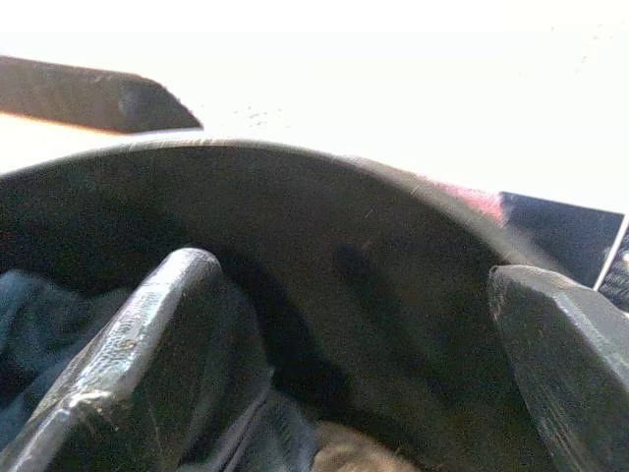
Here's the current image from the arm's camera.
Question: What's the range from the camera to the spot at (607, 420) in inches? Tell me briefly.
Answer: The estimated depth of the spot at (607, 420) from the camera is 2.4 in.

Question: Using depth, how far is the spot at (596, 280) from the spot at (465, 110) in inches? Tell me briefly.
Answer: The distance separating the spot at (596, 280) and the spot at (465, 110) is roughly 7.1 in.

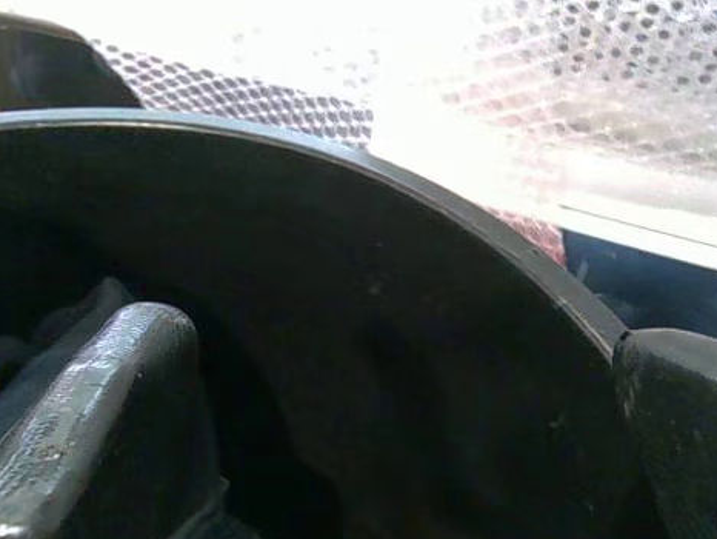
Question: What's the range from the camera to the spot at (386, 254) in inches? Tell me briefly.
Answer: The estimated depth of the spot at (386, 254) from the camera is 7.6 in.

Question: Using depth, how far is the spot at (710, 368) from the spot at (126, 319) in inches? Tell me briefly.
Answer: The distance separating the spot at (710, 368) and the spot at (126, 319) is roughly 3.0 in.

